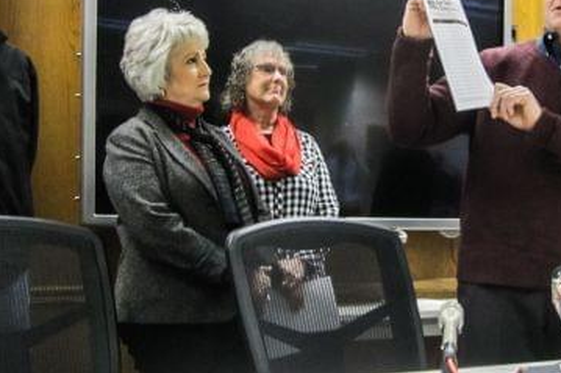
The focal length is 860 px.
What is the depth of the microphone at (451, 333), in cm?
113.8
